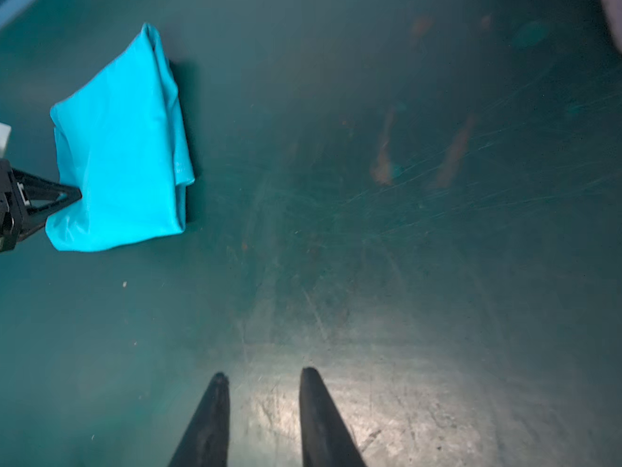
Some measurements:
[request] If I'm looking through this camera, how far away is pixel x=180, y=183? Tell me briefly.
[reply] Approximately 0.294 m.
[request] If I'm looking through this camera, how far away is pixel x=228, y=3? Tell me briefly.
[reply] Approximately 0.307 m.
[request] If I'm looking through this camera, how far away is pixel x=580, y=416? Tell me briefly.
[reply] Approximately 0.216 m.
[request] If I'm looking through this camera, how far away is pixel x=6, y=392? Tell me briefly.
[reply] Approximately 0.400 m.
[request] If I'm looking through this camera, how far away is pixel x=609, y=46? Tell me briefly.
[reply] Approximately 0.217 m.
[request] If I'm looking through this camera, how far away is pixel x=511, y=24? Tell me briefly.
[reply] Approximately 0.232 m.
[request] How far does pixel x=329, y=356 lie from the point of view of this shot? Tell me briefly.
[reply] Depth: 0.261 m.
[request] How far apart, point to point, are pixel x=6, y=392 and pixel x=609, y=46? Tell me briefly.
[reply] 0.716 m or so.
